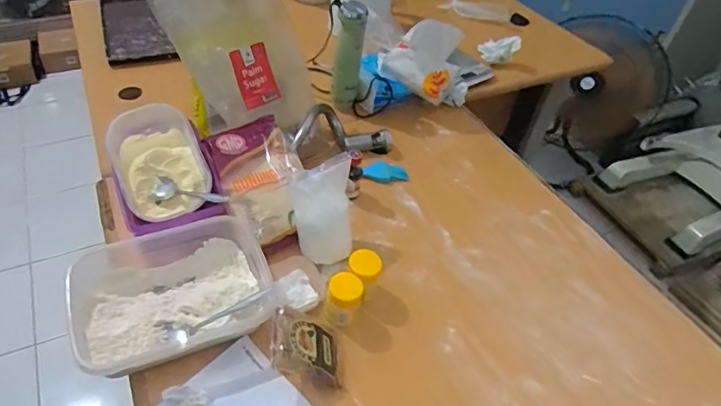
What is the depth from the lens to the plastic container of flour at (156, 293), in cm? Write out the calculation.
Edge pixels: (69, 329), (267, 262)
Physical size parallel to the image plane ≈ 28.0 cm
Apparent size = √((267 - 69)² + (329 - 262)²) = 209 px
Focal length ≈ 500 px
Distance from the camera = focal length × physical size / apparent size = 500 × 28.0 / 209 = 67.0 cm
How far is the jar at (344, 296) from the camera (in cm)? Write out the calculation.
Edge pixels: (347, 270), (341, 328)
Physical size parallel to the image plane ≈ 7.7 cm
Apparent size = √((347 - 341)² + (328 - 270)²) = 58 px
Distance from the camera = focal length × physical size / apparent size = 500 × 7.7 / 58 = 66.4 cm
